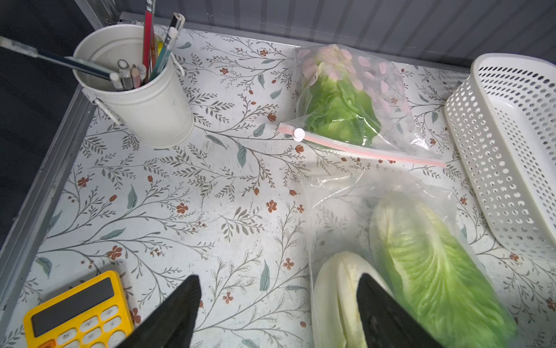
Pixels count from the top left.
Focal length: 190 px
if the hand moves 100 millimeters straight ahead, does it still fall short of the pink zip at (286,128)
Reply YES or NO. YES
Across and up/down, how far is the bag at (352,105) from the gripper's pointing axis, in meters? You'd move 0.102 meters right and 0.046 meters up.
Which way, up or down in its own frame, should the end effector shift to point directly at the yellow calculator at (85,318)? Move the gripper down.
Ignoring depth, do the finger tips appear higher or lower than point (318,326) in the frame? In the frame, the finger tips appear higher than point (318,326).
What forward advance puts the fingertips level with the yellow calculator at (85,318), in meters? Around 0.056 meters to go.
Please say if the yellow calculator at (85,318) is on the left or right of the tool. Left!
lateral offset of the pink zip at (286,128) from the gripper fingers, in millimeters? About 13 millimeters right, I think.
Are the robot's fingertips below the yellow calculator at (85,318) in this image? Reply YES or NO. NO.
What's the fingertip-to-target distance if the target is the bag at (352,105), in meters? 0.242 meters away.
